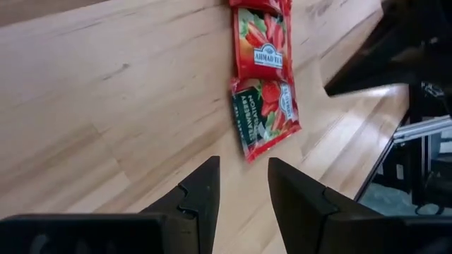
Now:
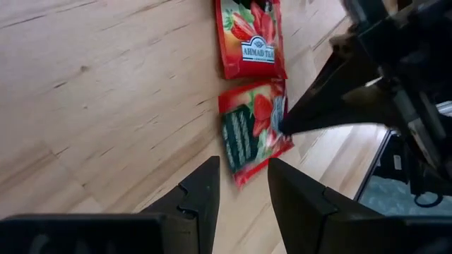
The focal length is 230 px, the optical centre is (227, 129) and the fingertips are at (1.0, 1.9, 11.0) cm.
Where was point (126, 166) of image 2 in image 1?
[153, 148]
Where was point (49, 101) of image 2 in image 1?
[98, 91]
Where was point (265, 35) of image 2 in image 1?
[276, 43]
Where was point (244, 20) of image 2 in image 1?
[257, 28]
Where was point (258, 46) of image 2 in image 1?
[268, 52]
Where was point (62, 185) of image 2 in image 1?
[103, 160]
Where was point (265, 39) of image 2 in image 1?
[275, 47]
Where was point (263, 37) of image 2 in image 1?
[273, 44]
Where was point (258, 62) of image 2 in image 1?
[267, 66]
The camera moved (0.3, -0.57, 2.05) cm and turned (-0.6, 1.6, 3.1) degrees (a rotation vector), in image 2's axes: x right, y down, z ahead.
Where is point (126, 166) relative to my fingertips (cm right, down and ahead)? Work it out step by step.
Same point in image 1: (153, 148)
Lens distortion: small
Without the rotation = (153, 148) rotated by (0.6, -1.6, -3.1) degrees = (147, 150)
Disparity in x = 147 - 126 = 21 px
Pixels from centre = 147 - 227 = -80 px
Depth = (focal length × move right - pixels from centre × move ahead) / disparity = (230 × 0.3 - (-80) × 2.05) / 21 = (69 - (-164)) / 21 = 233 / 21 = 11.1 cm
Right of the camera = (x - centre x) × depth / focal length = (126 - 227) × 11.1 / 230 = -4.9 cm
Down from the camera = (y - centre y) × depth / focal length = (166 - 129) × 11.1 / 230 = 1.8 cm
From the fingertips = (right, down, depth) - fingertips = (-4.9, 1.8, 11.1) - (1.0, 1.9, 11.0) = (-5.9, -0.1, 0.1) cm
Between the fingers? no
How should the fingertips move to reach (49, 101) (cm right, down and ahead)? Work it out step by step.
Same point in image 1: (98, 91)
Lens distortion: small
Without the rotation = (98, 91) rotated by (0.6, -1.6, -3.1) degrees = (87, 95)
Disparity in x = 87 - 49 = 38 px
Pixels from centre = 87 - 227 = -140 px
Depth = (focal length × move right - pixels from centre × move ahead) / disparity = (230 × 0.3 - (-140) × 2.05) / 38 = (69 - (-287)) / 38 = 356 / 38 = 9.4 cm
Right of the camera ≈ -7.4 cm
Down from the camera ≈ -1.1 cm
From the fingertips = (right, down, depth) - fingertips = (-7.4, -1.1, 9.4) - (1.0, 1.9, 11.0) = (-8.4, -3.0, -1.6) cm
Between the fingers? no
